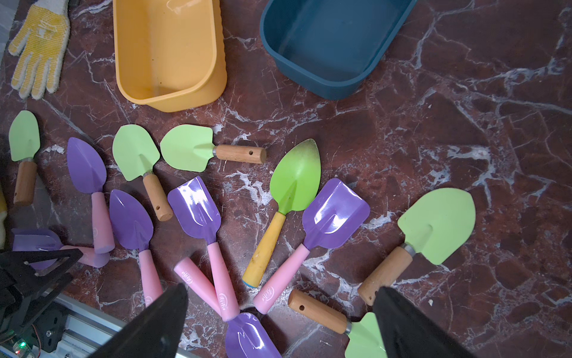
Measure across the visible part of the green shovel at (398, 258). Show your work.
Real span ≈ 19.4 cm
Edges: (359, 295), (470, 194)
Span in the image = √((470 − 359)² + (295 − 194)²) = 150 px
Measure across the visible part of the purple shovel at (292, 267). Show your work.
Real span ≈ 19.9 cm
Edges: (258, 311), (353, 191)
Span in the image = √((353 − 258)² + (311 − 191)²) = 153 px
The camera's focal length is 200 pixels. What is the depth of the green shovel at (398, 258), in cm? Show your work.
Distance = focal length × real span / span in the image = 200 × 19.4 / 150 = 25.9 cm
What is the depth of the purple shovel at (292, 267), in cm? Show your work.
Distance = focal length × real span / span in the image = 200 × 19.9 / 153 = 26.0 cm
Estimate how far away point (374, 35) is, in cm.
30.8
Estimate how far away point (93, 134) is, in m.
0.386
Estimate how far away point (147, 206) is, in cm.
35.2
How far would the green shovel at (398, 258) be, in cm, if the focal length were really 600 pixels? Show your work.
Distance = focal length × real span / span in the image = 600 × 19.4 / 150 = 77.6 cm
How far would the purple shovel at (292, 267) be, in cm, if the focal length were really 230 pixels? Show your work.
Distance = focal length × real span / span in the image = 230 × 19.9 / 153 = 29.9 cm
